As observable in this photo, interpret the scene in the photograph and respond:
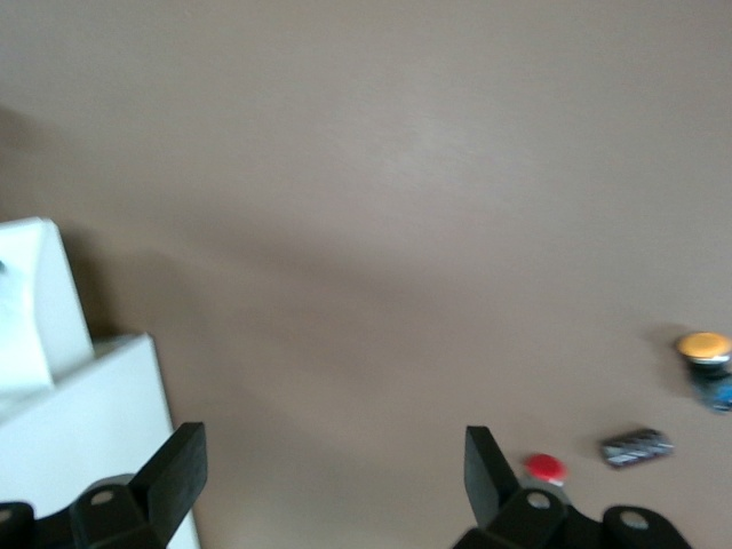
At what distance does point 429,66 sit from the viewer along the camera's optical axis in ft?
1.421

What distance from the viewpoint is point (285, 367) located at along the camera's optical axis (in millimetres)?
496

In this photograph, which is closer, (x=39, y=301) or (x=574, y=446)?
(x=39, y=301)

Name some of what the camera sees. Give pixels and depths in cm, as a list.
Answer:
- dark cylinder (635, 447): 47.5 cm
- red-capped button (546, 466): 48.7 cm

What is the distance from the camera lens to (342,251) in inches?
18.50

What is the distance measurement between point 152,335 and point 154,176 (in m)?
0.175

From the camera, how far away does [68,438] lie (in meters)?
0.371

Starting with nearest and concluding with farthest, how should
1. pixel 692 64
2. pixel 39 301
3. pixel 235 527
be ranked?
pixel 39 301, pixel 692 64, pixel 235 527

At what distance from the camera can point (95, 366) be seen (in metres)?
0.410

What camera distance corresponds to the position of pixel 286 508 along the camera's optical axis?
528mm

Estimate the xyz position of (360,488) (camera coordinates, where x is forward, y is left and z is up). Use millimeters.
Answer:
(521, 10, -251)

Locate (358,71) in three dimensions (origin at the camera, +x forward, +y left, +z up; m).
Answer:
(0.436, 0.010, 0.203)

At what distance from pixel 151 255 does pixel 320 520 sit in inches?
14.47

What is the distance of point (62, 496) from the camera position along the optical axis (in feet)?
1.189

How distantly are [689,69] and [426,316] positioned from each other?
354mm

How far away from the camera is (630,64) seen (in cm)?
42.7

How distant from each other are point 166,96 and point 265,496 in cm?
46.1

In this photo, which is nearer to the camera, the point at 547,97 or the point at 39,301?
the point at 39,301
